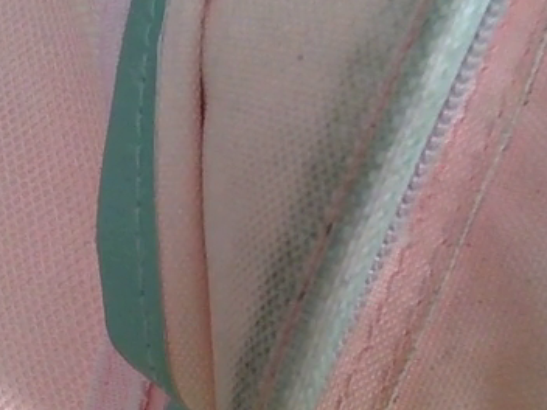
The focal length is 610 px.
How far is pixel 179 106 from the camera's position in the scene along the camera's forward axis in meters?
0.091

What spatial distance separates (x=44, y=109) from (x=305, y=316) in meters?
0.073

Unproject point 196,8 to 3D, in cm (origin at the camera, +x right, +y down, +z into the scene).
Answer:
(-1.1, -2.9, 9.2)

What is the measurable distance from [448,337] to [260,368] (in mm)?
34

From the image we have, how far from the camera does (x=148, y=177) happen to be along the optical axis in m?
0.092

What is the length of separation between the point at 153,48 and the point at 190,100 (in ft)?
0.033

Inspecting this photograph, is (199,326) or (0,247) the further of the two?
(0,247)

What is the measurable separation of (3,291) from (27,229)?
1.3cm

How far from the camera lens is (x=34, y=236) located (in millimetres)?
115

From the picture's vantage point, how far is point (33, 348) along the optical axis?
0.373ft

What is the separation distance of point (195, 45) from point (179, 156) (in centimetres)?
1.6

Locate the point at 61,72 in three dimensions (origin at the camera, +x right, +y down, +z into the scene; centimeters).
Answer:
(-4.0, -2.5, 11.6)

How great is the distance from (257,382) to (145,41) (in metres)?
0.053

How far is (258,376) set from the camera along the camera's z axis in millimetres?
72

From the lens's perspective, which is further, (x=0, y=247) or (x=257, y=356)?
(x=0, y=247)

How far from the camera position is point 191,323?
91mm

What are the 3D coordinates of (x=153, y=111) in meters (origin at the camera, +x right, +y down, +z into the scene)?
(-0.018, -0.014, 0.092)

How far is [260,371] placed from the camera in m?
0.072

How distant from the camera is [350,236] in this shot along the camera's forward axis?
0.069 metres

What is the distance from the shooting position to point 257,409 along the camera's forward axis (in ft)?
0.233
